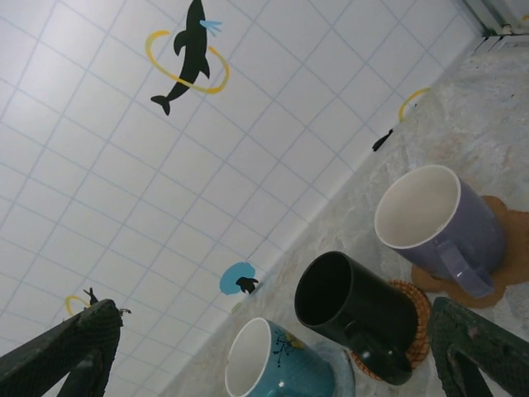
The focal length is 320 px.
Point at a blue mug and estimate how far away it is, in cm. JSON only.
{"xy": [270, 364], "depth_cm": 31.0}
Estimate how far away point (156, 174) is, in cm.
56.1
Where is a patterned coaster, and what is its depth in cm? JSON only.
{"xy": [417, 351], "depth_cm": 30.6}
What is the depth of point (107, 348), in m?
0.089
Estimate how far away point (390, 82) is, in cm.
54.7
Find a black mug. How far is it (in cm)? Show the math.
Position in the image: (345, 305)
Edges: (303, 274), (408, 346)
Apparent span = √((408 − 303)² + (346 − 274)²) = 127 px
True span ≈ 12.2 cm
Depth = focal length × true span ÷ apparent span = 320 × 12.2 ÷ 127 = 30.7 cm
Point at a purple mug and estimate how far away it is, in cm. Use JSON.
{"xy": [432, 219], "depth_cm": 33.8}
